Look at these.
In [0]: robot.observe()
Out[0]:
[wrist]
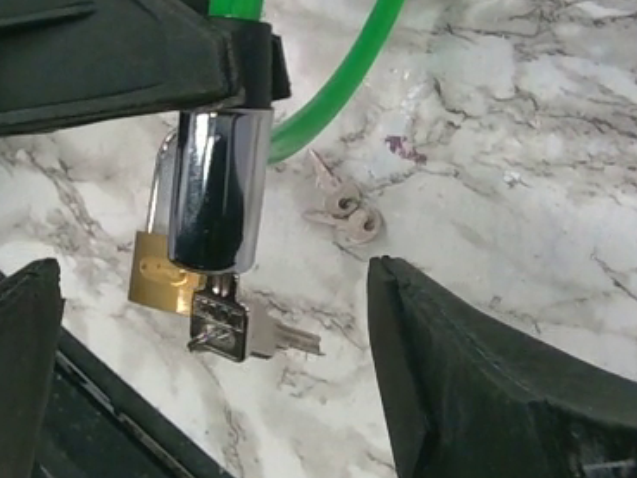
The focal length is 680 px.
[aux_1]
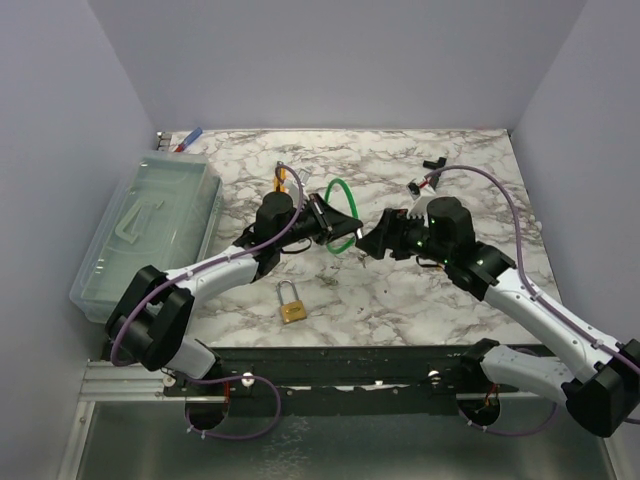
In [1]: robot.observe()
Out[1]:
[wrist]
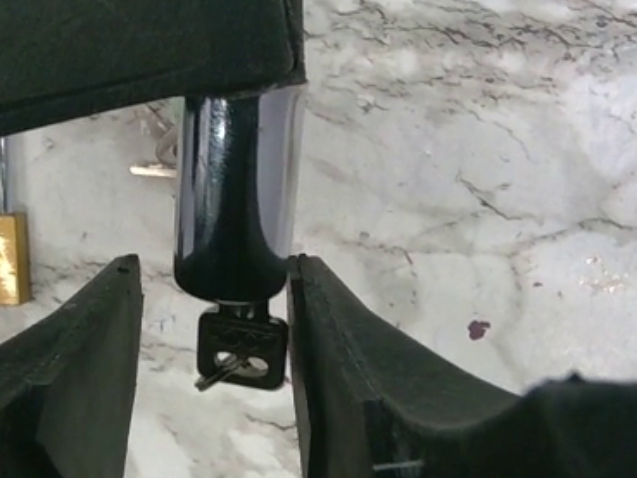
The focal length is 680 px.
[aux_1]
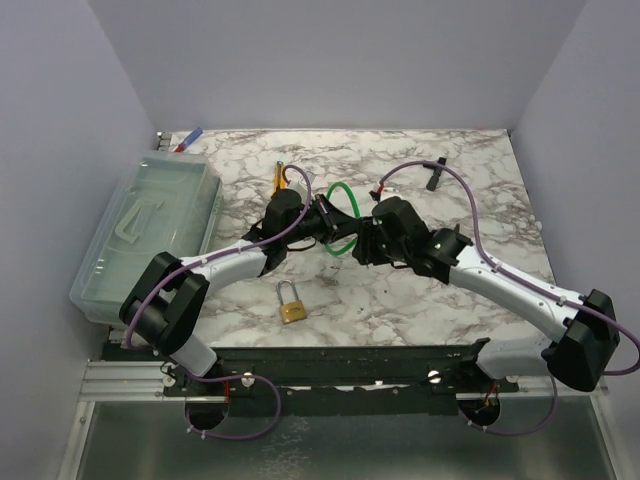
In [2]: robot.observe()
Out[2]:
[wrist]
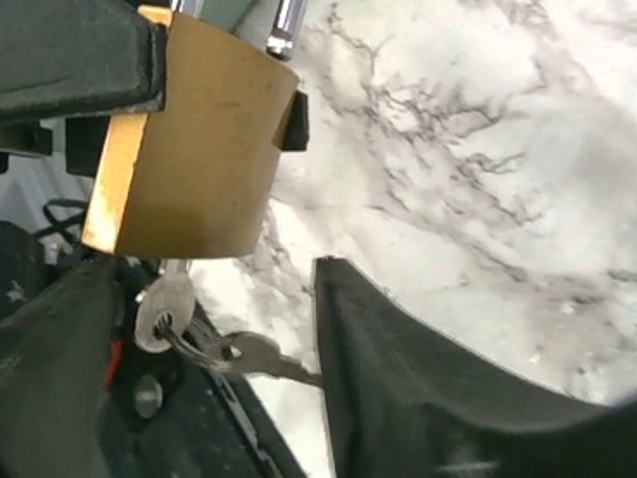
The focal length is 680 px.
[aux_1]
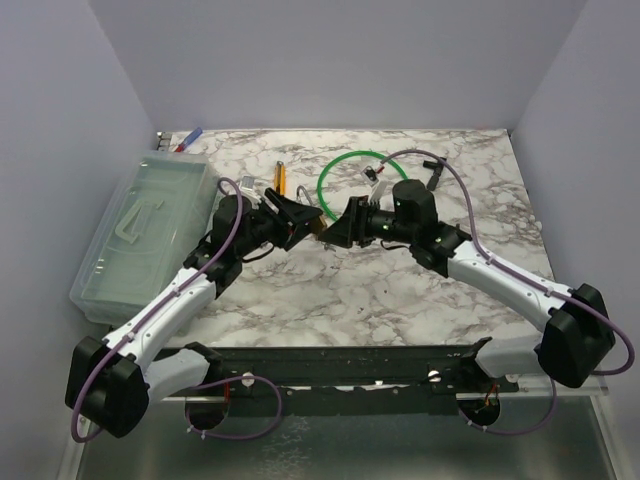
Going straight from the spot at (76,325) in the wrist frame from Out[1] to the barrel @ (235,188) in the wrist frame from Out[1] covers 0.034 meters.
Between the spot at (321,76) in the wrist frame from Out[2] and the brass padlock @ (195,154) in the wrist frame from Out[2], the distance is 0.327 meters.
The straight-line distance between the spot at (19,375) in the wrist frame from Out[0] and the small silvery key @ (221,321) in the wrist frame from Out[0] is 0.058 meters.
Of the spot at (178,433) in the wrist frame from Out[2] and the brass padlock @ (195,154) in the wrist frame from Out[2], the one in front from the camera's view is the brass padlock @ (195,154) in the wrist frame from Out[2].
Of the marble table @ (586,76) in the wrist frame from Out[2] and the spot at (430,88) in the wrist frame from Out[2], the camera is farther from the spot at (430,88) in the wrist frame from Out[2].
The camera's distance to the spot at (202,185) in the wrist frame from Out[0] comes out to 0.150 meters.
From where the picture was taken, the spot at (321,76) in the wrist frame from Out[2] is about 0.438 meters away.
